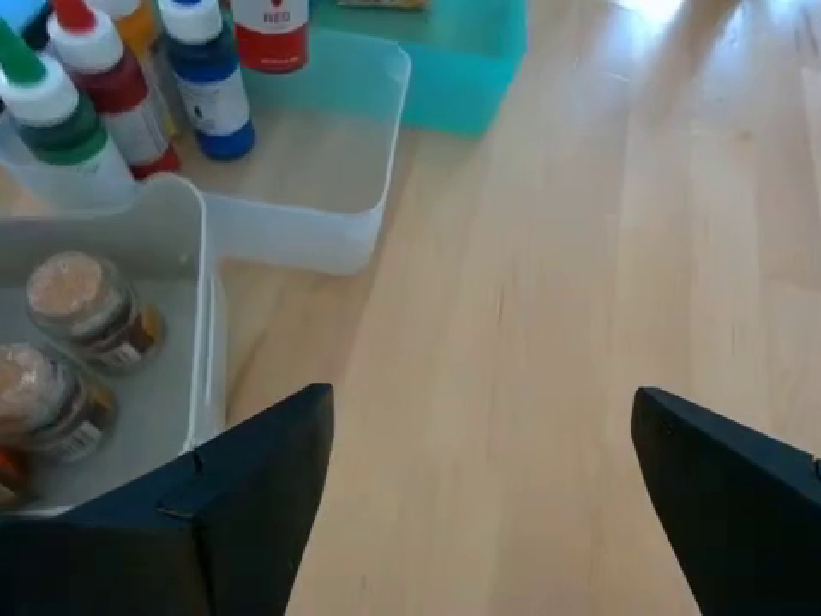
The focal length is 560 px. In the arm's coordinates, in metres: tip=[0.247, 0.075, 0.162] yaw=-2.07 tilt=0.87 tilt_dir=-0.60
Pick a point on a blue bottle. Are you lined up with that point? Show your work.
Blue bottle: pixel (203, 55)
Spot straight below the gripper: (409, 536)
Offset right in the image ~ -0.118 m
Offset up in the image ~ 0.214 m
Image right, in the arm's axes = (cos(yaw), sin(yaw)) = (cos(-2.07), sin(-2.07)) = (-0.479, -0.878)
Image up, in the arm's axes = (-sin(yaw), cos(yaw)) = (0.878, -0.479)
Move = offset right * image right + offset up * image up = -0.118 * (-0.479, -0.878) + 0.214 * (0.878, -0.479) = (0.244, 0.001) m
Goal = tip + move = (0.247, 0.075) + (0.244, 0.001) = (0.491, 0.076) m
Distance to move = sqrt(0.244**2 + 0.001**2) = 0.244 m
Lined up (within 0.02 m)? 0.244 >= 0.02, so no
